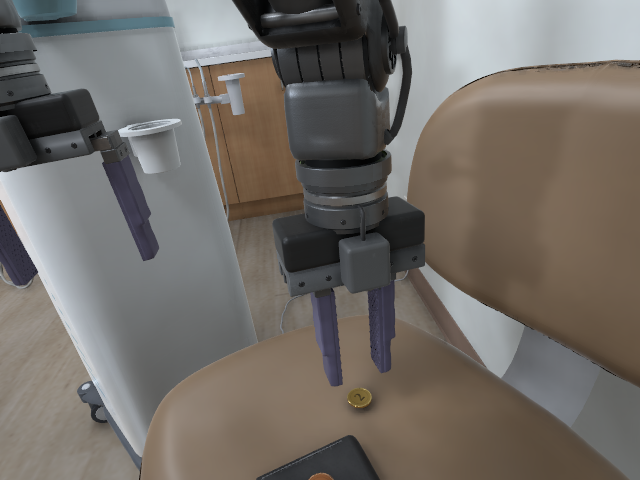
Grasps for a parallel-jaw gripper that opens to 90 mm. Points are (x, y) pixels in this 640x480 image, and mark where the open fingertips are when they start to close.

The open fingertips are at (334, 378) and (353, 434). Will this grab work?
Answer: No

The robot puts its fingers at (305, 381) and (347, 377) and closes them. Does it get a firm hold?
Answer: No

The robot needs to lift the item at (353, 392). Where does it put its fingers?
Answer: [[336, 402], [382, 399]]

